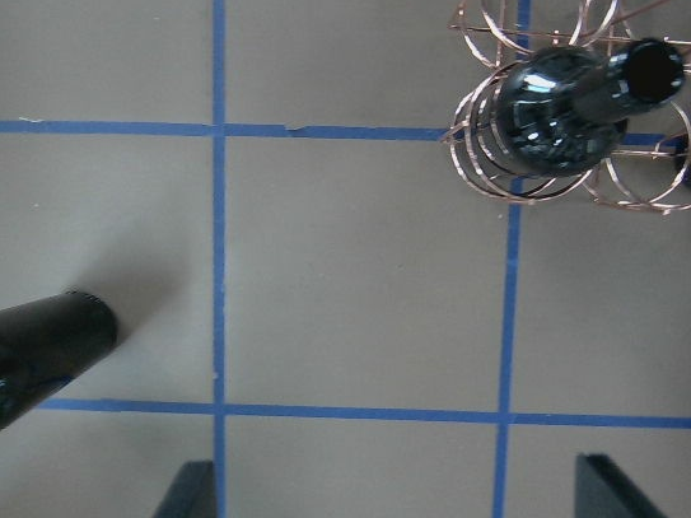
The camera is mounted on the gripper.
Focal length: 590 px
left or right from the jaws to the bottle @ (x=4, y=360) ... Left.
gripper approach distance the bottle @ (x=4, y=360) ... 7.4 inches.
